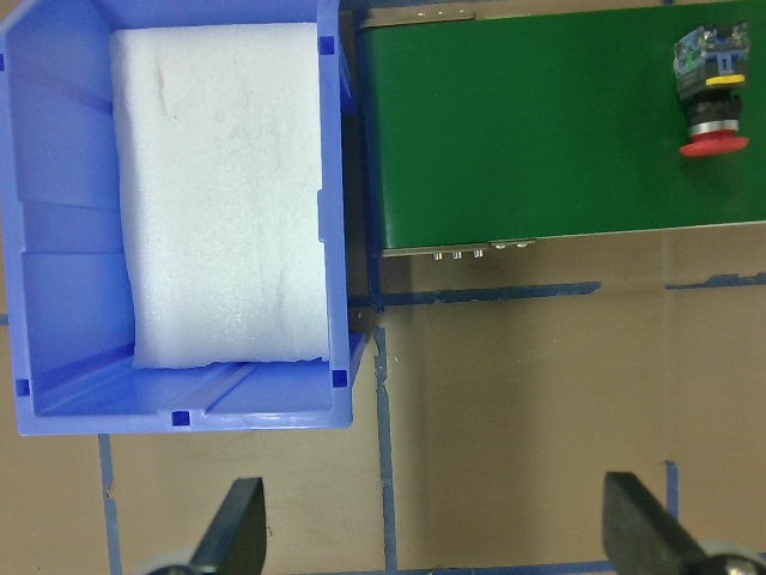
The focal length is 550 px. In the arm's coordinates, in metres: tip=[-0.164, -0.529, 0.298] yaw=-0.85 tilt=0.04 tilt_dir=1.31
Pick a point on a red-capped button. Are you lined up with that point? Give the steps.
Red-capped button: pixel (719, 143)
Where the gripper would land: (410, 335)
Gap right in the picture ≈ 0.202 m
Gap up in the picture ≈ 0.138 m
Picture right, in the arm's axes = (cos(yaw), sin(yaw)) = (cos(-0.85), sin(-0.85)) = (0.660, -0.751)
Picture up, in the arm's axes = (-sin(yaw), cos(yaw)) = (0.751, 0.660)
Move = gap right * picture right + gap up * picture up = 0.202 * (0.660, -0.751) + 0.138 * (0.751, 0.660) = (0.237, -0.061) m
New position = tip + move = (-0.164, -0.529) + (0.237, -0.061) = (0.073, -0.590) m
Length of the move = sqrt(0.237^2 + (-0.061)^2) = 0.245 m
Lined up (within 0.02 m)? 0.245 >= 0.02, so no
